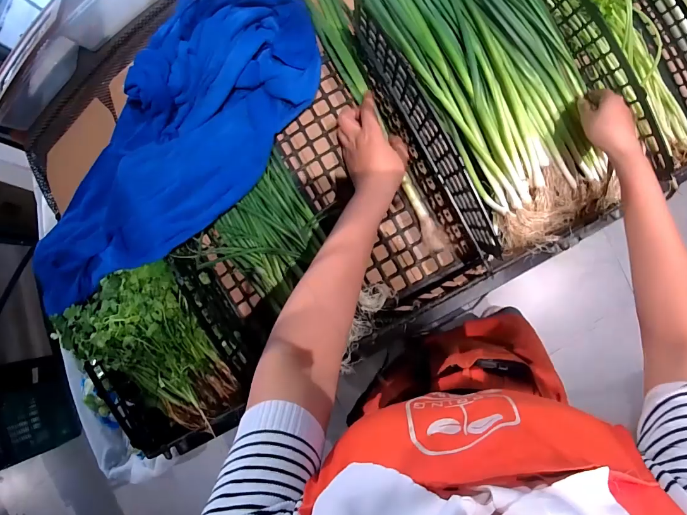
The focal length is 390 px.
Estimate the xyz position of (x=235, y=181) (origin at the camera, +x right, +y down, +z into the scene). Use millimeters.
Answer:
(-144, -100, 490)

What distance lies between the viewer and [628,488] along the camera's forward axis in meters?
0.15

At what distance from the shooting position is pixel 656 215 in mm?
278

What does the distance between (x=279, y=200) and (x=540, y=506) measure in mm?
459

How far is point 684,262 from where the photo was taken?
0.831ft

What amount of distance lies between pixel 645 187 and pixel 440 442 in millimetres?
308

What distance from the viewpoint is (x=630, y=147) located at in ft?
0.99

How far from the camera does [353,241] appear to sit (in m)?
0.41

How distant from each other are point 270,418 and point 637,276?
365 mm

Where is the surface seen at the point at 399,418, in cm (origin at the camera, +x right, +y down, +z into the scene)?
(4.1, 12.7, 28.6)

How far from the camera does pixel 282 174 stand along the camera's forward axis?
526 mm

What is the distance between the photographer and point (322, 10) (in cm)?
48.5

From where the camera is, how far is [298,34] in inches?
19.03

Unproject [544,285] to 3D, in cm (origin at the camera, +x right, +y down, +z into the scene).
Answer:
(86.8, 10.9, 152.1)

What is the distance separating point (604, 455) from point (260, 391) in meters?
0.28

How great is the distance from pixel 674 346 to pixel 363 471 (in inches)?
11.30

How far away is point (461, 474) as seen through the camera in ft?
0.63

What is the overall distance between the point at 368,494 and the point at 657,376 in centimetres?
27.6
